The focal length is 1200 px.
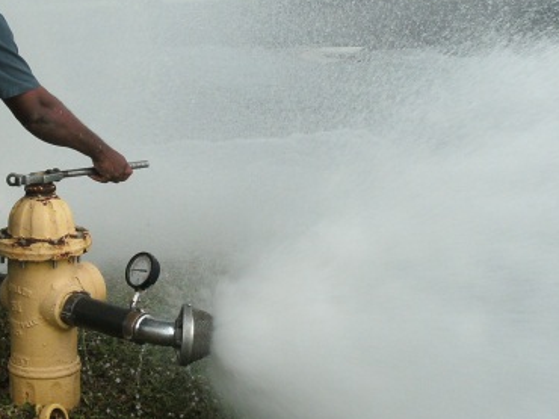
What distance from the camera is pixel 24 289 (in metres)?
3.62

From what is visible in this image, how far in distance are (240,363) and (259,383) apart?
8cm

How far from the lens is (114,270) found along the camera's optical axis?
5.17 m

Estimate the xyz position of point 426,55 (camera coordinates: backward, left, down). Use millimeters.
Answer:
(-11691, -1427, -1497)

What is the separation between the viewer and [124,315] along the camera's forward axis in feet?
11.5

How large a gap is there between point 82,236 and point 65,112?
18.5 inches

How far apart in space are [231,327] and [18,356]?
71 cm

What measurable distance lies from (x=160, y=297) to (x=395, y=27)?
34.4 ft

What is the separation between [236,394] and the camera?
3692mm

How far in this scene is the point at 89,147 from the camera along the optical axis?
11.2ft

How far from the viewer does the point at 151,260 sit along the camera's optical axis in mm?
3706

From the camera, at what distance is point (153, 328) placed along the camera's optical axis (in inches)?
136

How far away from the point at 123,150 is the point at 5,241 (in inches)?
115

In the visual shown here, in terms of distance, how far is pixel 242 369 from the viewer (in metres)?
3.51

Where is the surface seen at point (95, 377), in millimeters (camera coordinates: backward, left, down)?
(-4100, 625, 570)

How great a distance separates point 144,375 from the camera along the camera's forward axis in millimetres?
4115

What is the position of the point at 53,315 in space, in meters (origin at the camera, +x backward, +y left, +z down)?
(-3.61, 0.68, 0.32)

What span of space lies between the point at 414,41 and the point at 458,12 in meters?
4.47
